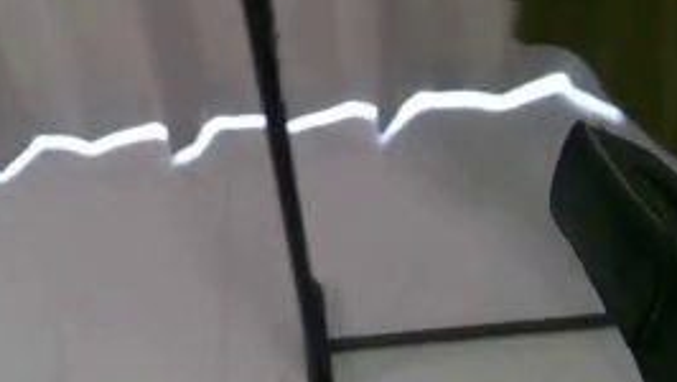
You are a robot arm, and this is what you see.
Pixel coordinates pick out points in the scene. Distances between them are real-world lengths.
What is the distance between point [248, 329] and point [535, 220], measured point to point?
around 51cm

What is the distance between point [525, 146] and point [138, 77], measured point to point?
around 74cm

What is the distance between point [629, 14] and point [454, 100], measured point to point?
around 82cm

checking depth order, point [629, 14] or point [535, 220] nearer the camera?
point [629, 14]

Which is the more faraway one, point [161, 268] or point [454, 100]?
point [454, 100]

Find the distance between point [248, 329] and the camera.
around 132cm

